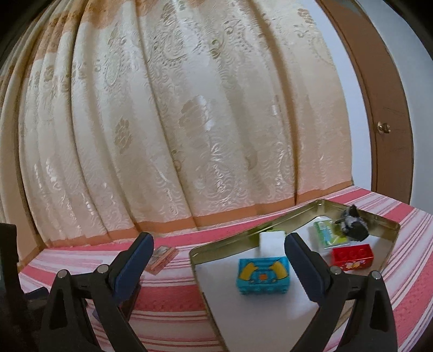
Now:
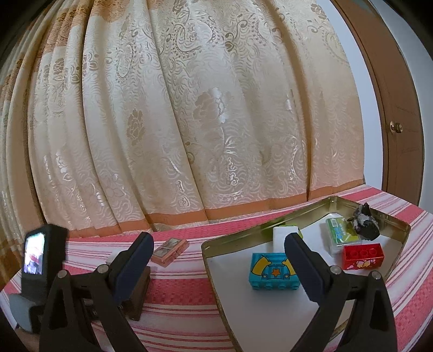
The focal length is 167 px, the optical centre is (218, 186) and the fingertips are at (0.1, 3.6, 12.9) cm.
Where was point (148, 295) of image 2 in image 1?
[139, 302]
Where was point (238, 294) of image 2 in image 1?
[227, 299]
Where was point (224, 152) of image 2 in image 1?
[210, 160]
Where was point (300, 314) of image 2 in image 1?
[290, 317]
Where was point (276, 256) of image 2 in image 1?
[263, 261]
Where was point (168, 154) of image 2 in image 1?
[155, 162]
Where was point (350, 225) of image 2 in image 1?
[338, 228]
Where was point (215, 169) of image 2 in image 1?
[202, 176]
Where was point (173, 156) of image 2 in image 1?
[160, 165]
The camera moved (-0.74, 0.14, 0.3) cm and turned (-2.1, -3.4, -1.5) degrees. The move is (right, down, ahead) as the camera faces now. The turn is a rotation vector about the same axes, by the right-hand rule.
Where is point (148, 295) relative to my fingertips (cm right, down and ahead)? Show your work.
Same point in image 1: (139, 302)
Lens distortion: too large to triangulate
Depth ≈ 19.3 cm
Right of the camera ≈ -10.4 cm
Down from the camera ≈ 16.2 cm
Offset = (right, down, depth) - fingertips = (-10.4, 16.2, 19.3) - (0.1, 3.6, 12.9) = (-10.5, 12.6, 6.4) cm
Would closing now pinch that exact spot? no
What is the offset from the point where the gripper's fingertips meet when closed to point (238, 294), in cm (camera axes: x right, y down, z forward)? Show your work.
Same point in image 1: (227, 299)
Lens distortion: too large to triangulate
Depth ≈ 17.8 cm
Right of the camera ≈ 2.6 cm
Down from the camera ≈ 13.6 cm
Offset = (right, down, depth) - fingertips = (2.6, 13.6, 17.8) - (0.1, 3.6, 12.9) = (2.5, 10.0, 4.9) cm
Would closing now pinch that exact spot? no
